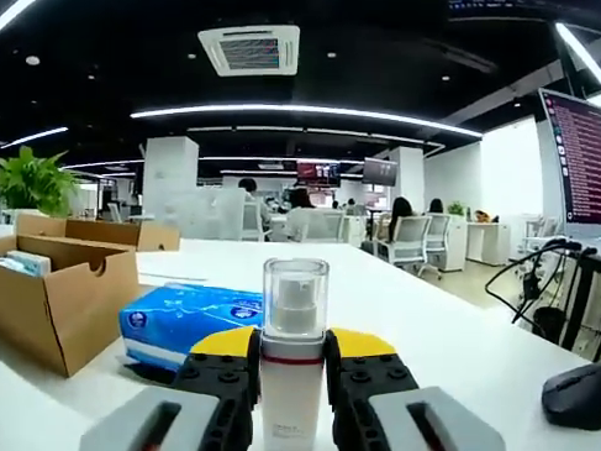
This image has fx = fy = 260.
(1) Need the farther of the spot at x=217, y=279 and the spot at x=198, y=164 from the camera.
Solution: the spot at x=198, y=164
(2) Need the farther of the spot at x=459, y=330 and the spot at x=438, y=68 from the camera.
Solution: the spot at x=438, y=68
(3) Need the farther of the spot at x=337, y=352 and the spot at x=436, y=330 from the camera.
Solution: the spot at x=436, y=330
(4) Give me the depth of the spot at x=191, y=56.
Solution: roughly 225.0 cm
